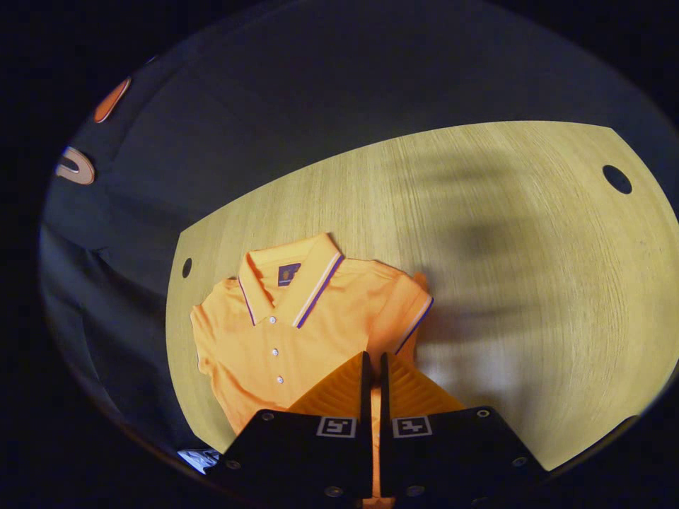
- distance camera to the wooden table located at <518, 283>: 0.16m
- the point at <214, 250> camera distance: 0.41m
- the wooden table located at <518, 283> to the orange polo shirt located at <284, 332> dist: 0.26m
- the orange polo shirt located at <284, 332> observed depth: 0.25m
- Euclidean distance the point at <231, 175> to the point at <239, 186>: 0.04m
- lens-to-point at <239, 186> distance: 0.40m
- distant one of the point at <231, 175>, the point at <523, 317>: the point at <231, 175>
